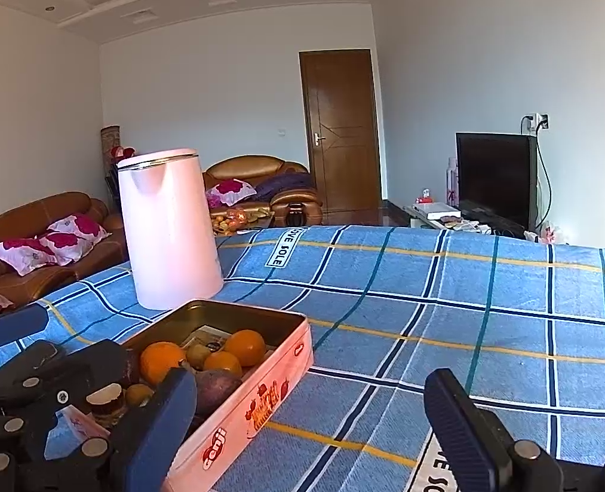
Q: Point <28, 139>: less than 1 m from camera? Return a boolean.
A: False
Q: camera to point <251, 341> distance pls
A: About 0.33 m.
Q: Any idea how far point <28, 139> is from point <170, 80>?
A: About 1.91 m.
Q: What is the depth value of point <150, 143>?
A: About 4.16 m.
Q: In this photo, does point <231, 412> lie less than 0.4 m from the point the shot was taken from? Return a boolean.
A: True
